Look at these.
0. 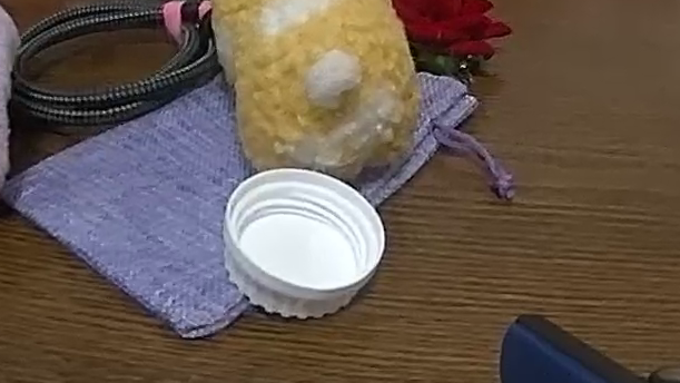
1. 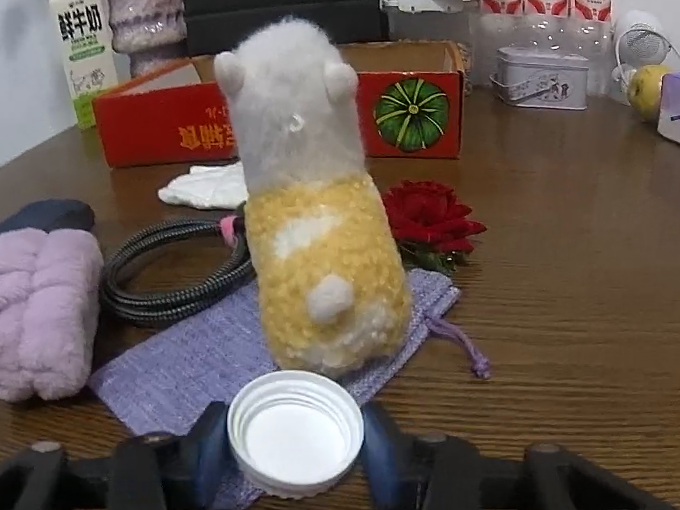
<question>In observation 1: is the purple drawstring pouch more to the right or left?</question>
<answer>left</answer>
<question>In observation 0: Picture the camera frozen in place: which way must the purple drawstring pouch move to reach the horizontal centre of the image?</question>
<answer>right</answer>
